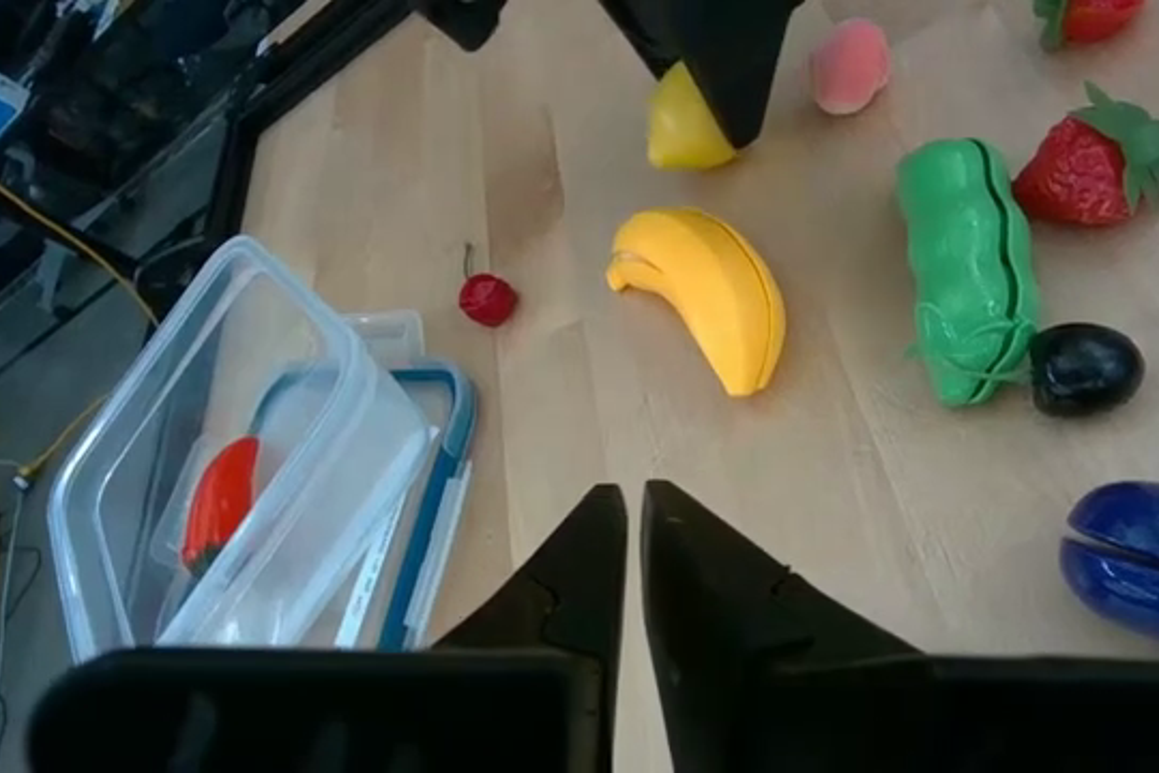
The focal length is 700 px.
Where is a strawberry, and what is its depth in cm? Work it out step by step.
Position in the image: (1091, 172)
Endpoints: (1119, 221), (1141, 107)
Size in pixels = sqrt((1141 - 1119)^2 + (221 - 107)^2) = 116 px
Physical size ≈ 3.1 cm
Distance from the camera = focal length * physical size / size in pixels = 700 * 3.1 / 116 = 18.7 cm
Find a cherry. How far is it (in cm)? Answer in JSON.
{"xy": [490, 297], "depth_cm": 32.3}
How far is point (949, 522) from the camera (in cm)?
19.4
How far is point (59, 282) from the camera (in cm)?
355.1
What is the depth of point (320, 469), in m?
0.249
